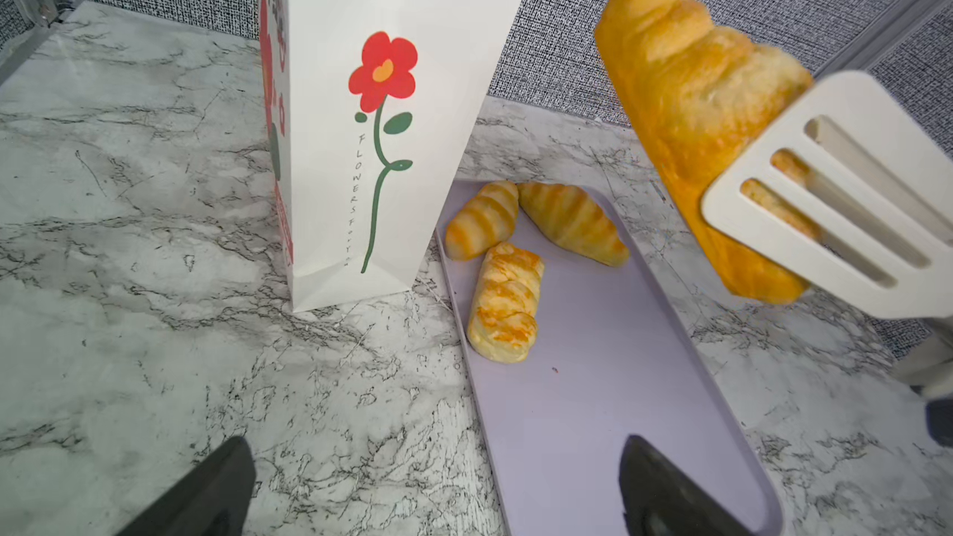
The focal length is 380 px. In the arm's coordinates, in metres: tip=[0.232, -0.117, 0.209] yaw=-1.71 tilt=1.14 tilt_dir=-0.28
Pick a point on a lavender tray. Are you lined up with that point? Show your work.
Lavender tray: pixel (612, 378)
Where the gripper would land if lowered vertically: (341, 517)
Error right in the picture ~ 0.247 m
Error up in the picture ~ 0.107 m
Picture right, in the arm's axes = (cos(yaw), sin(yaw)) = (cos(-1.71), sin(-1.71)) = (-0.139, -0.990)
Picture up, in the arm's axes = (-sin(yaw), cos(yaw)) = (0.990, -0.139)
Move = error right * picture right + error up * picture up = 0.247 * (-0.139, -0.990) + 0.107 * (0.990, -0.139) = (0.072, -0.259) m
New position = tip + move = (0.232, -0.117) + (0.072, -0.259) = (0.304, -0.376) m
Length of the move = sqrt(0.072**2 + (-0.259)**2) = 0.269 m
Lined up (within 0.02 m)? 0.269 >= 0.02, so no
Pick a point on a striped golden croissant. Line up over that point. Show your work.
Striped golden croissant: pixel (563, 210)
Where the gripper would land if lowered vertically: (341, 517)
Error right in the picture ~ 0.211 m
Error up in the picture ~ 0.272 m
Picture right, in the arm's axes = (cos(yaw), sin(yaw)) = (cos(-1.71), sin(-1.71)) = (-0.139, -0.990)
Picture up, in the arm's axes = (-sin(yaw), cos(yaw)) = (0.990, -0.139)
Move = error right * picture right + error up * picture up = 0.211 * (-0.139, -0.990) + 0.272 * (0.990, -0.139) = (0.240, -0.247) m
New position = tip + move = (0.232, -0.117) + (0.240, -0.247) = (0.472, -0.364) m
Length of the move = sqrt(0.240**2 + (-0.247)**2) = 0.344 m
Lined up to begin with (within 0.02 m)? 0.344 >= 0.02, so no
